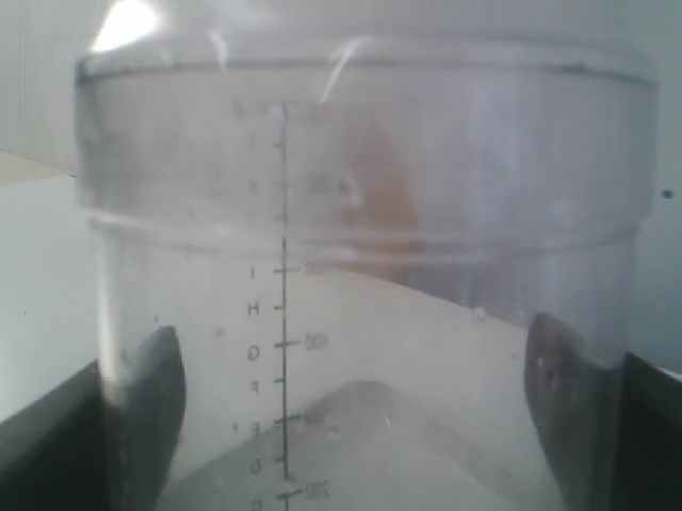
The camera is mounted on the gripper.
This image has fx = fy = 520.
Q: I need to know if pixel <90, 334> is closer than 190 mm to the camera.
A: no
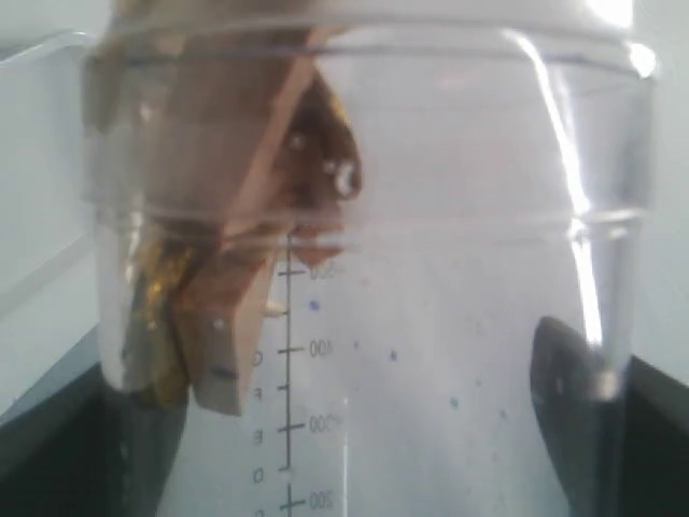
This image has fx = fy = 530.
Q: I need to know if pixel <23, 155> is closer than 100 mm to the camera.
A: no
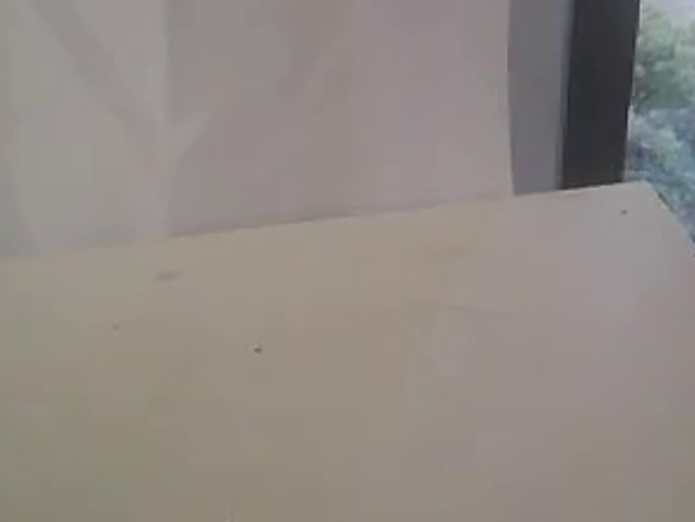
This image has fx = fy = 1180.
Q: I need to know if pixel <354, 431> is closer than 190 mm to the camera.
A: no
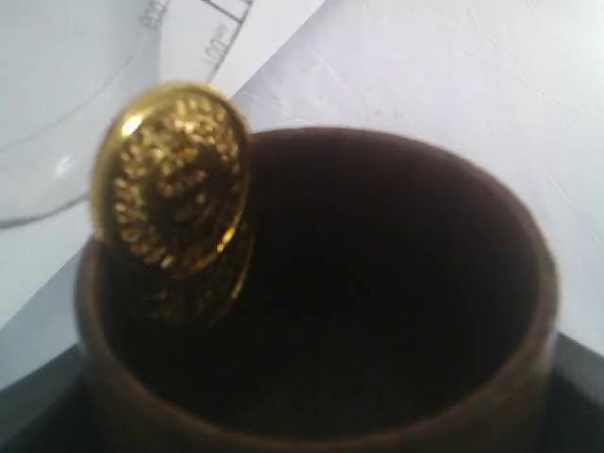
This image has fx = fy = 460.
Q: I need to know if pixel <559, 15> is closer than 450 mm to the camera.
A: no
